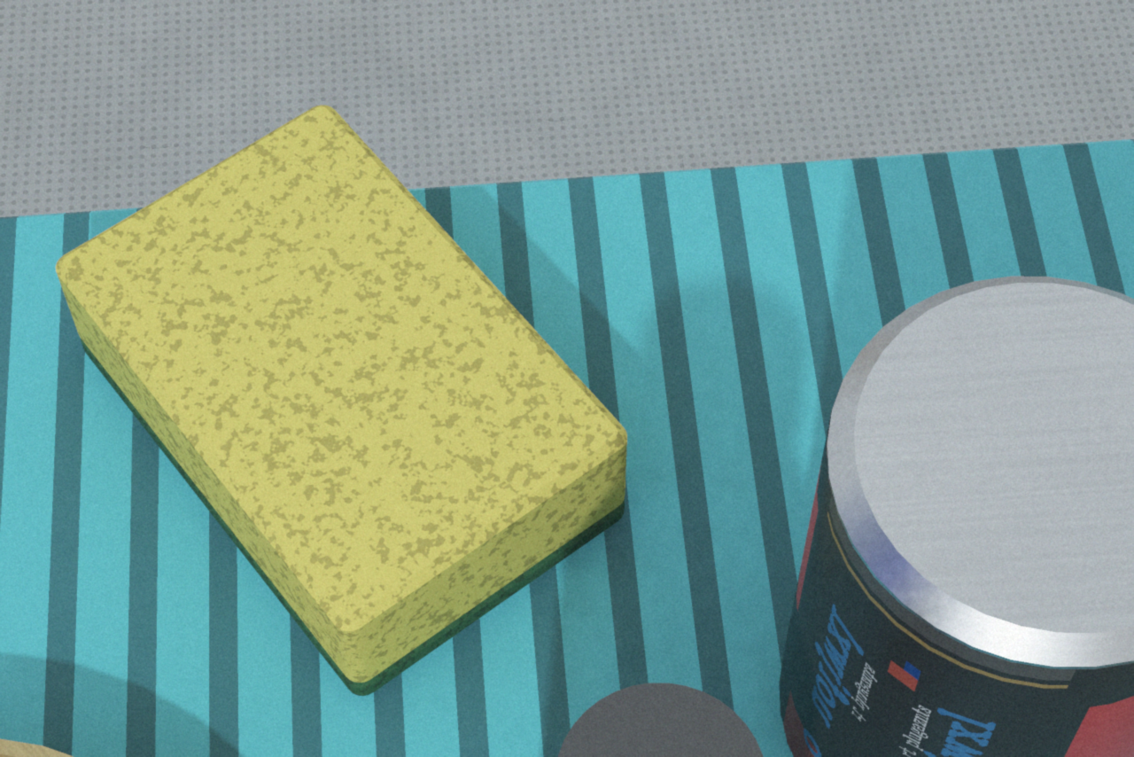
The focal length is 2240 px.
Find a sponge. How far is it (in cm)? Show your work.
Position in the image: (346, 394)
Edges: (190, 180), (513, 594)
Span in the image = sqrt((513 - 190)^2 + (594 - 180)^2) = 525 px
True span ≈ 11.5 cm
Depth = focal length * true span / span in the image = 2240 * 11.5 / 525 = 49.1 cm
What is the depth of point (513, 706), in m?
0.463
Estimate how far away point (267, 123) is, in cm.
164.0
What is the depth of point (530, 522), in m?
0.453
